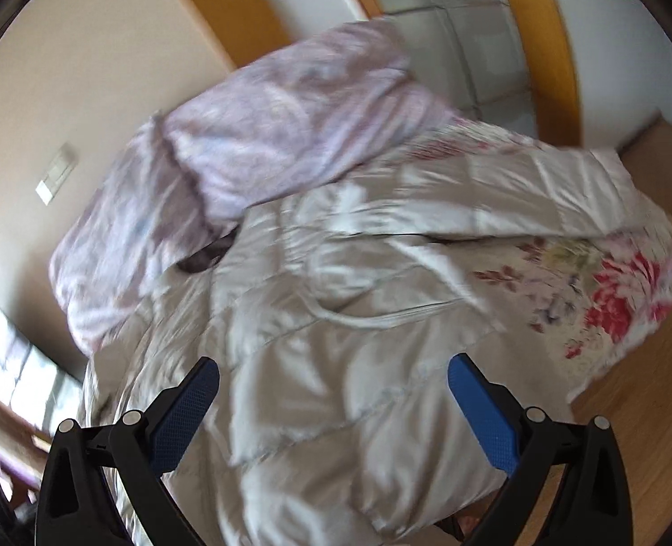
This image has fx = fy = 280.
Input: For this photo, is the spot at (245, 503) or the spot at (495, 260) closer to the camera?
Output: the spot at (245, 503)
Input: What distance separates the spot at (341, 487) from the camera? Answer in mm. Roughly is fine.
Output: 125 mm
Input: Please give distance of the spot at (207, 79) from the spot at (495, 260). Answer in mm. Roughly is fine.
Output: 719 mm
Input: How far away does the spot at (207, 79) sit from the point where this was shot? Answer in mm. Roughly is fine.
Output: 501 mm
